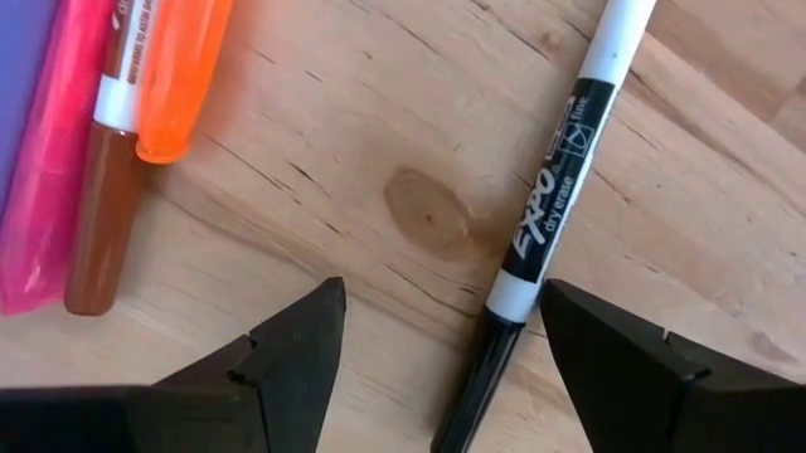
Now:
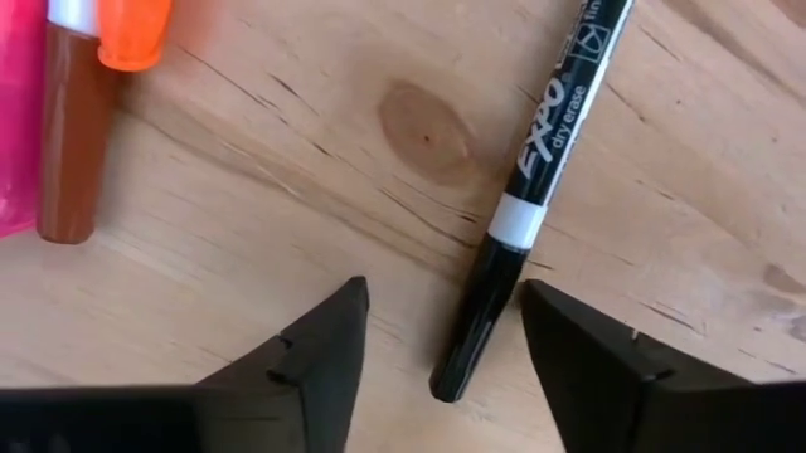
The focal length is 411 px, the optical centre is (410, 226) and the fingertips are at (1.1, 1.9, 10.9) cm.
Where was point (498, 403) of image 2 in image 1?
out of view
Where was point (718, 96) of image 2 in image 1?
[695, 180]
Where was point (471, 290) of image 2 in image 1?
[472, 357]
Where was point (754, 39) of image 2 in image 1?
[724, 131]
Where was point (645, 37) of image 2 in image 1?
[626, 129]
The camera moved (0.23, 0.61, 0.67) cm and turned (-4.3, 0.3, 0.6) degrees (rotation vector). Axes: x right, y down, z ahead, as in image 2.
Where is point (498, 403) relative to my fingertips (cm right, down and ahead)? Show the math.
In image 1: out of view, so can't triangulate
Depth by eye ~ 12.4 cm
Right of the camera = (x - centre x) * depth / focal length = (498 - 410) * 12.4 / 411 = 2.7 cm
Down from the camera = (y - centre y) * depth / focal length = (403 - 226) * 12.4 / 411 = 5.3 cm
From the fingertips = (right, down, depth) - fingertips = (2.7, 5.3, 12.4) - (1.1, 1.9, 10.9) = (1.6, 3.4, 1.5) cm
Between the fingers? no
